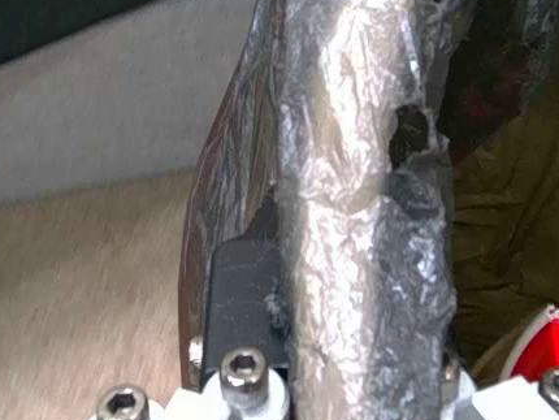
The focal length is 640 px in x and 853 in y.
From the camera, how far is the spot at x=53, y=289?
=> The estimated depth of the spot at x=53, y=289 from the camera is 63.0cm.
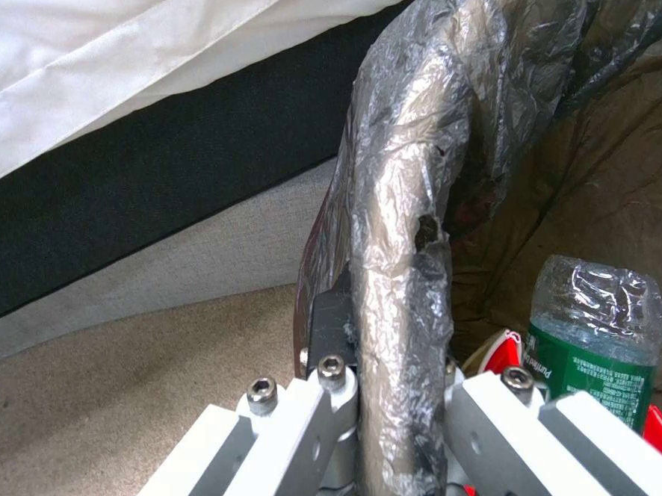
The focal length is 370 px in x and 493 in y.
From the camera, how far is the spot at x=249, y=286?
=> The estimated depth of the spot at x=249, y=286 from the camera is 61.1cm.
